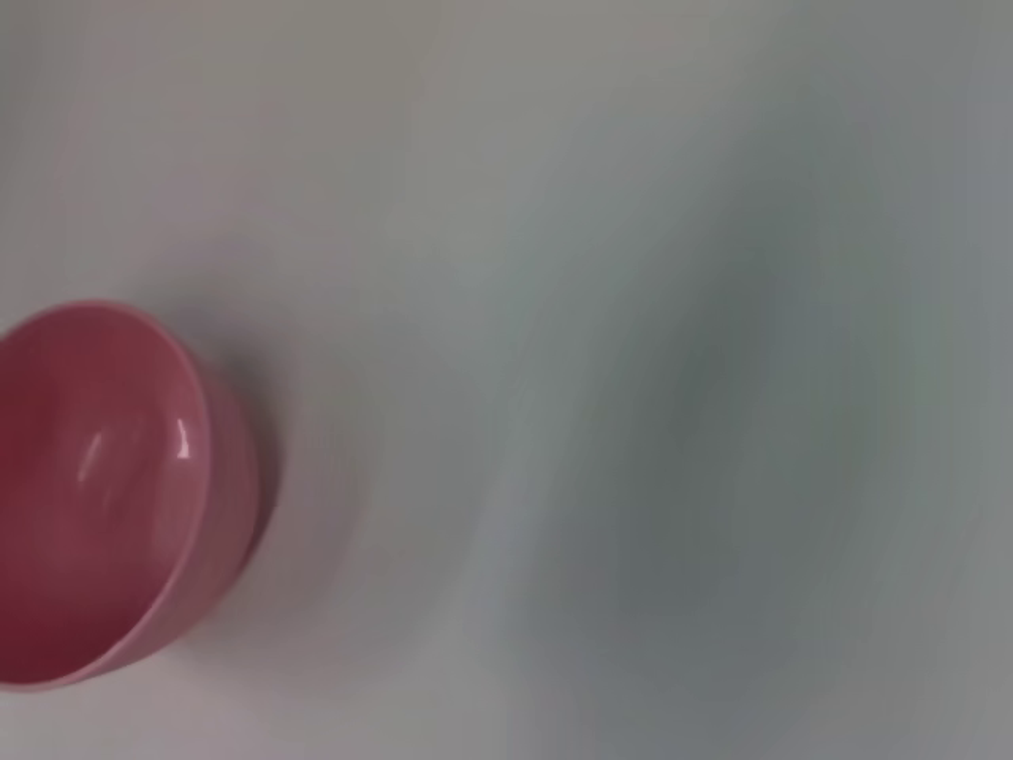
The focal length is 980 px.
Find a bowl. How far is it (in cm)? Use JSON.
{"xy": [103, 493], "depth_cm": 41.8}
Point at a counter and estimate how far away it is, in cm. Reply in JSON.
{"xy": [665, 398], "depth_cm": 38.9}
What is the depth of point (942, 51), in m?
0.383
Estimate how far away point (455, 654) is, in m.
0.393
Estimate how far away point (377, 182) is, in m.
0.439
